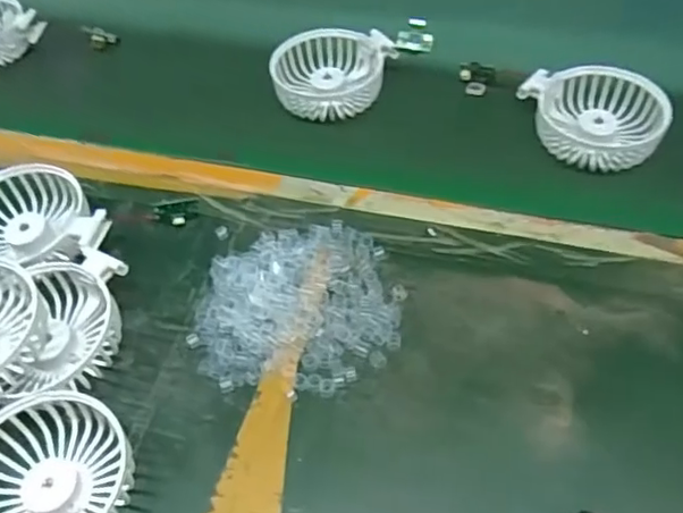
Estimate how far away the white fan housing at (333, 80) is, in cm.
53.9
